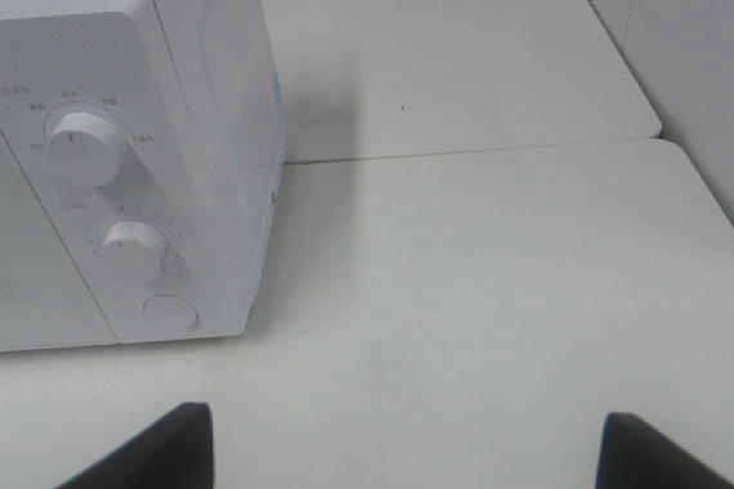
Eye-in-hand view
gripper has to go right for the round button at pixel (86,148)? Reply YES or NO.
NO
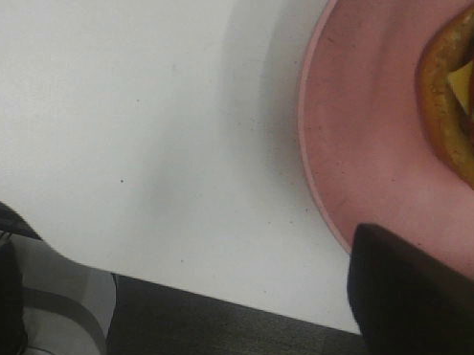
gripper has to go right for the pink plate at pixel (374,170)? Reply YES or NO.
YES
